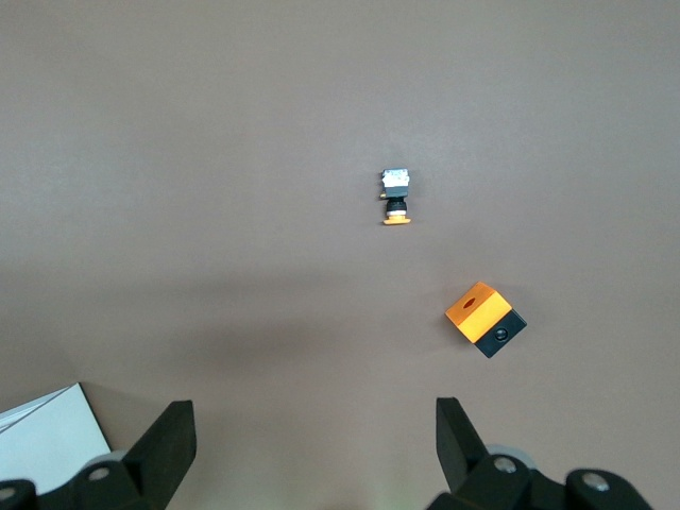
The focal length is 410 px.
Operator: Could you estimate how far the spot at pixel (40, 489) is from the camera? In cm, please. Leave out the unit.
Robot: 51.7
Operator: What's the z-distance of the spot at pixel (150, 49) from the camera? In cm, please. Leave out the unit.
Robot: 58.4
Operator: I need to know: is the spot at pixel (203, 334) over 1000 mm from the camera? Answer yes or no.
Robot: No.
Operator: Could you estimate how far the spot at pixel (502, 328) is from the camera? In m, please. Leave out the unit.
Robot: 0.551
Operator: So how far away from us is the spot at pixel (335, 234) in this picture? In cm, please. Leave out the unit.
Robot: 61.3
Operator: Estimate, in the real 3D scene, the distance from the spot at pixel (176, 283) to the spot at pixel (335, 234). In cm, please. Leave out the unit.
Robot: 25.4
